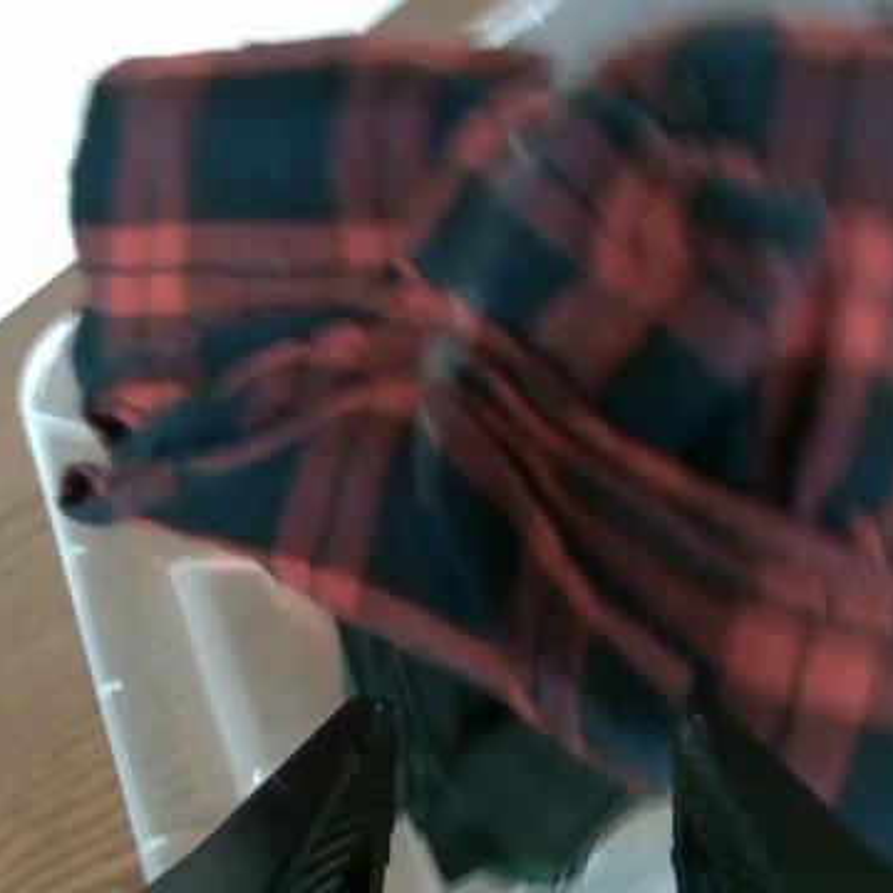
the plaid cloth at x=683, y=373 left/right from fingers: Right by 0.04 meters.
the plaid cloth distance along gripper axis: 0.10 meters.
